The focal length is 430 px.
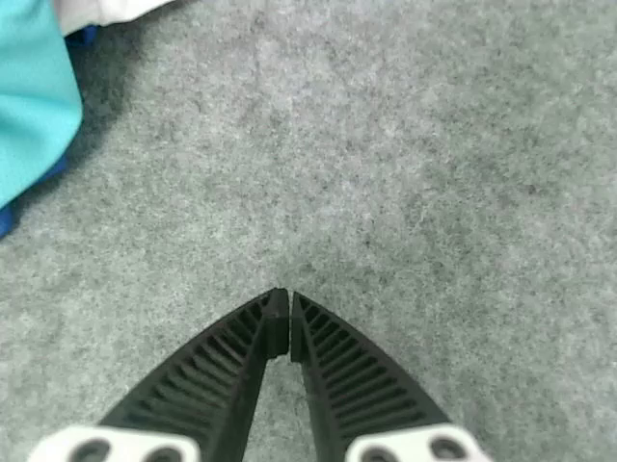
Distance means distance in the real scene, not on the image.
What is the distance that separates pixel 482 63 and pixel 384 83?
1.34 inches

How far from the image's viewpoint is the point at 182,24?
0.148 metres

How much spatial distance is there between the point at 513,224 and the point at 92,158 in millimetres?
139

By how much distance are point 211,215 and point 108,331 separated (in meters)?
0.048

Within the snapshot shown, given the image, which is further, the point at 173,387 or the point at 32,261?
the point at 32,261

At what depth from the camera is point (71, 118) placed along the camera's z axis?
0.132 metres

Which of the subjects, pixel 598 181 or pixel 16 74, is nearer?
pixel 16 74

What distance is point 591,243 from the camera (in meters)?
0.142

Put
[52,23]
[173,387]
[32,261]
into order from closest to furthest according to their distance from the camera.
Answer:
[173,387] < [52,23] < [32,261]

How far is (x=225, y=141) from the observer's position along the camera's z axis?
0.472ft

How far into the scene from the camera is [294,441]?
0.128m

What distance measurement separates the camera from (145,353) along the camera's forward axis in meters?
0.135

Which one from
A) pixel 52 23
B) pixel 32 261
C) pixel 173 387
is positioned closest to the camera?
pixel 173 387

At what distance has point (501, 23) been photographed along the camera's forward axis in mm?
149

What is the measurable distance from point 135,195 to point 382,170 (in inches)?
3.19

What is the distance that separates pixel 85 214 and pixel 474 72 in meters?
0.137

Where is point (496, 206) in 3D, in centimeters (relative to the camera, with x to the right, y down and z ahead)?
(5.8, -0.8, 14.2)

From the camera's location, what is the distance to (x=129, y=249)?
0.140 metres

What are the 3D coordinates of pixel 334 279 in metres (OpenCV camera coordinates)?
(0.005, 0.015, 0.139)

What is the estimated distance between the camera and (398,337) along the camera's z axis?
5.32 inches

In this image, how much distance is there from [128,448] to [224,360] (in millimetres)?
29

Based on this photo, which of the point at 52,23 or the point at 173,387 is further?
the point at 52,23

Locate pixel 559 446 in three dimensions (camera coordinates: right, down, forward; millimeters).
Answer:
(72, 64, 129)
